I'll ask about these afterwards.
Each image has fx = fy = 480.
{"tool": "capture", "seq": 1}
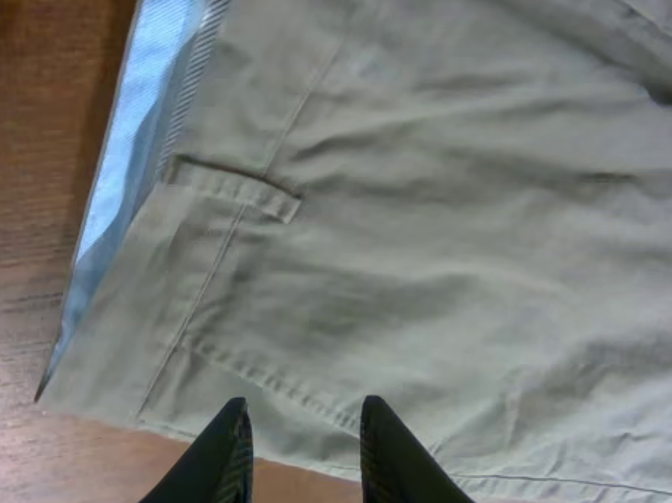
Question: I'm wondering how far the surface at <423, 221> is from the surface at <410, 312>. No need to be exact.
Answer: Roughly 4 centimetres in a straight line.

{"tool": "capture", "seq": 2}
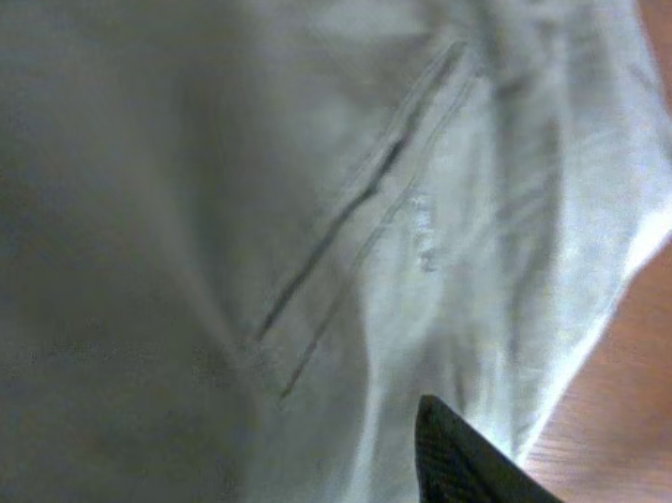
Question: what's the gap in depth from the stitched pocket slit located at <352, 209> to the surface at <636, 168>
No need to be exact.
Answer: That's about 6 centimetres.

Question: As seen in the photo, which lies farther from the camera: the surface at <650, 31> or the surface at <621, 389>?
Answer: That would be the surface at <621, 389>.

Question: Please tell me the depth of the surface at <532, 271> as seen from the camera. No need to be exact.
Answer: The depth is 26 centimetres.

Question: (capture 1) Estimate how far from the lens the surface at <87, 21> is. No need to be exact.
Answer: The camera is 15 centimetres from the surface at <87, 21>.

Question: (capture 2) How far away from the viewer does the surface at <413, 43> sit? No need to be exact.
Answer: Around 19 centimetres.

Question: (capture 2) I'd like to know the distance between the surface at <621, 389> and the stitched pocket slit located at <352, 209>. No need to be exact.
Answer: Estimated: 24 centimetres.

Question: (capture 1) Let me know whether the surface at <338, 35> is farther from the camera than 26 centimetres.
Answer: no

